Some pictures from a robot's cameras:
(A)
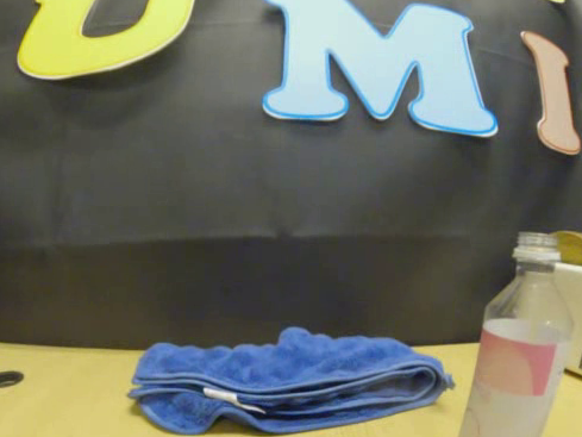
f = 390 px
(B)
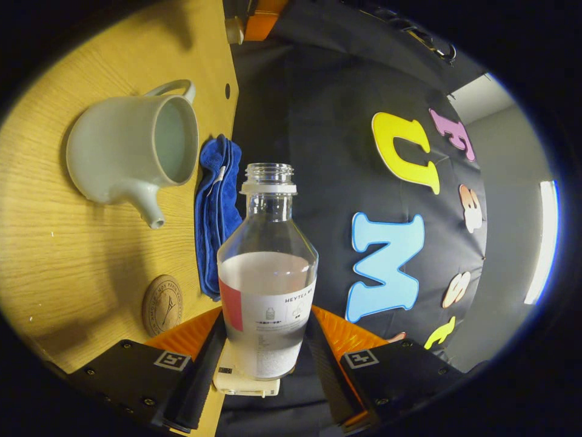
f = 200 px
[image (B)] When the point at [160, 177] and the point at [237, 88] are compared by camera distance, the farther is the point at [237, 88].
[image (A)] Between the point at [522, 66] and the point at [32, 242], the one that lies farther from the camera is the point at [522, 66].
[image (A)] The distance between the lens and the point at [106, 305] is 20.0 in.
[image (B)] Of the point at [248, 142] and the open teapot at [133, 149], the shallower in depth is the open teapot at [133, 149].
